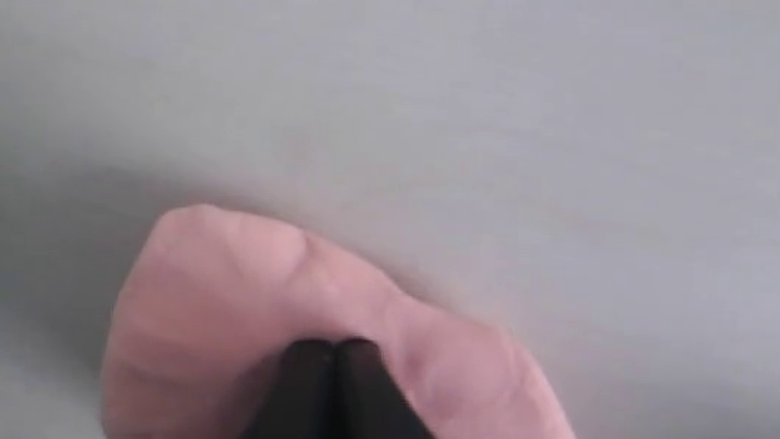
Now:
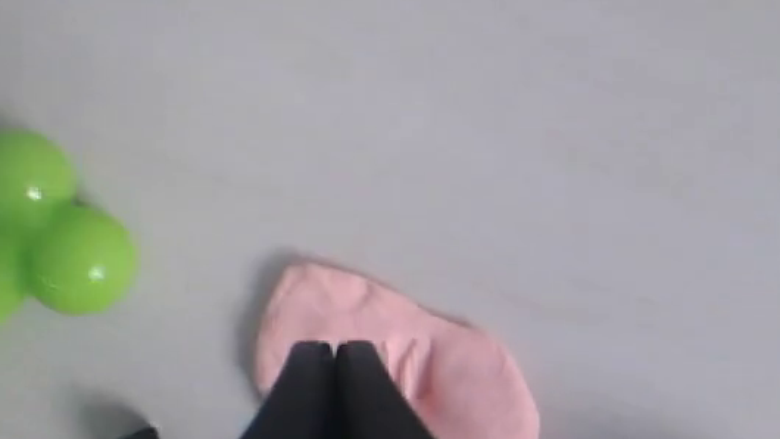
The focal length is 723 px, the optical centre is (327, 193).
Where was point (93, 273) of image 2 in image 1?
out of view
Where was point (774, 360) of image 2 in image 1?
out of view
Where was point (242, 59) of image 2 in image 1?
out of view
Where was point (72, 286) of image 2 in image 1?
out of view
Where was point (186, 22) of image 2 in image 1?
out of view
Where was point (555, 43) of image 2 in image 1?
out of view
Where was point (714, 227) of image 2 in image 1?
out of view
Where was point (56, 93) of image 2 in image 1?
out of view
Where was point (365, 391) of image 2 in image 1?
on the gripper
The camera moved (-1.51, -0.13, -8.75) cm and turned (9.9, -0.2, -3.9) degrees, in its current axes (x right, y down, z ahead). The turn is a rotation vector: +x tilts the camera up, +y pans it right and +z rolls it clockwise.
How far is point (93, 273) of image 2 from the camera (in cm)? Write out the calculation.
Same point in image 1: out of view, so can't triangulate
Estimated depth ≈ 20.4 cm
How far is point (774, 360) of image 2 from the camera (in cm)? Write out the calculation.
Same point in image 1: out of view, so can't triangulate
Estimated depth ≈ 21.0 cm
